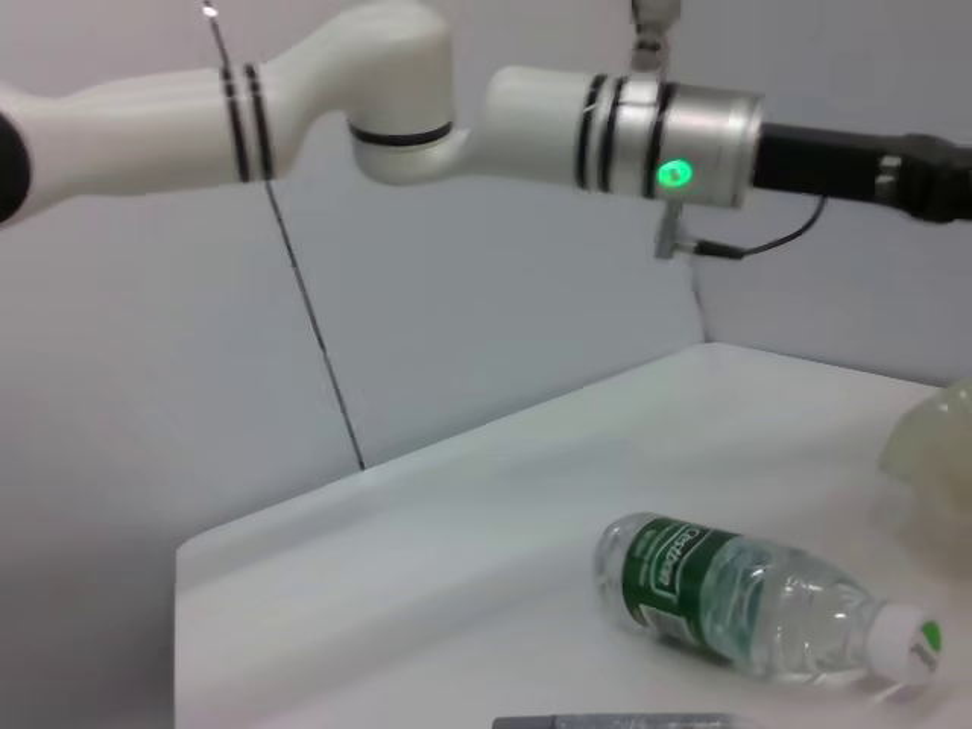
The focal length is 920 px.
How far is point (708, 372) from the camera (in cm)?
92.1
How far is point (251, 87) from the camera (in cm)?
47.7
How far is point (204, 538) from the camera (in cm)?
86.2
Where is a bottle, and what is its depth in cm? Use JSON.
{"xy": [764, 606], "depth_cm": 42.0}
